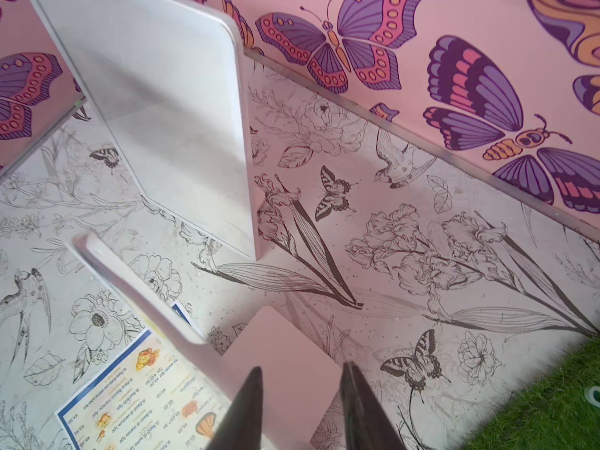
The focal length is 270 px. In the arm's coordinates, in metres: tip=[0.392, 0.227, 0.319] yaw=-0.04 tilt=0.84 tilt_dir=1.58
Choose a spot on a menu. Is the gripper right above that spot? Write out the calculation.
Menu: at (140, 420)
Where the gripper would land: (315, 354)
Error right in the picture ≈ -0.240 m
Error up in the picture ≈ -0.082 m
Picture right, in the arm's axes = (cos(yaw), sin(yaw)) = (cos(-0.04), sin(-0.04)) = (0.999, -0.040)
Picture up, in the arm's axes = (-sin(yaw), cos(yaw)) = (0.040, 0.999)
Move = error right × picture right + error up × picture up = -0.240 × (0.999, -0.040) + (-0.082) × (0.040, 0.999) = (-0.243, -0.072) m
New position = tip + move = (0.392, 0.227) + (-0.243, -0.072) = (0.149, 0.155) m
Distance to move = √((-0.243)² + (-0.072)²) = 0.253 m
Lined up (within 0.02 m)? 0.253 ≥ 0.02, so no
